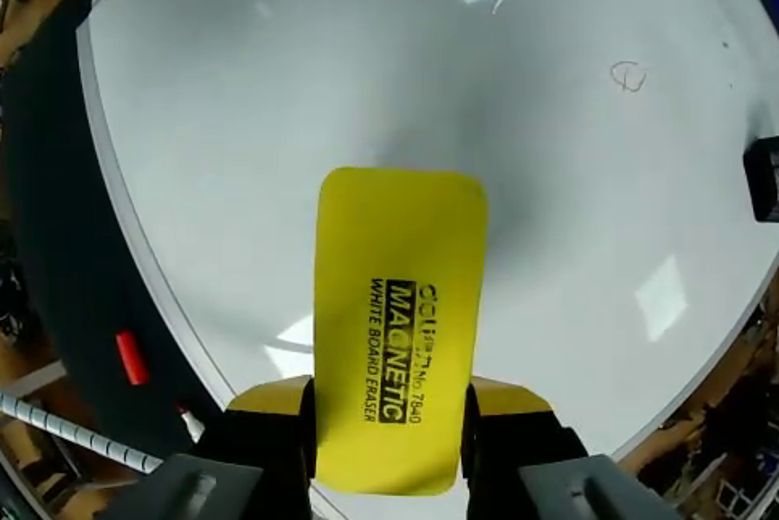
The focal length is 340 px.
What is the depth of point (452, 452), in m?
0.085
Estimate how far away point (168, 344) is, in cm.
18.2
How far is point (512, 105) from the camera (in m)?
0.179
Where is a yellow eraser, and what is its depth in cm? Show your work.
Location: (400, 233)
Opposite edges: (315, 328), (474, 335)
Apparent size = sqrt((474 - 315)**2 + (335 - 328)**2) = 159 px
True size ~ 4.3 cm
Depth = focal length * true size / apparent size = 340 * 4.3 / 159 = 9.2 cm
